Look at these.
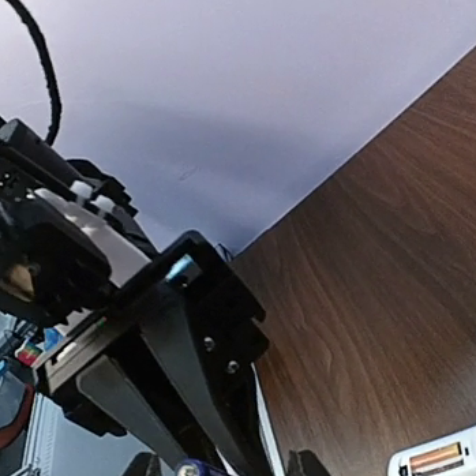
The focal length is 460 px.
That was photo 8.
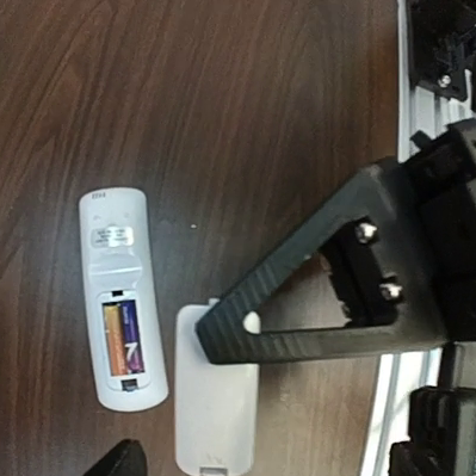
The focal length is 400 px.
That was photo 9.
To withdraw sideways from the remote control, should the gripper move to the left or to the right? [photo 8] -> left
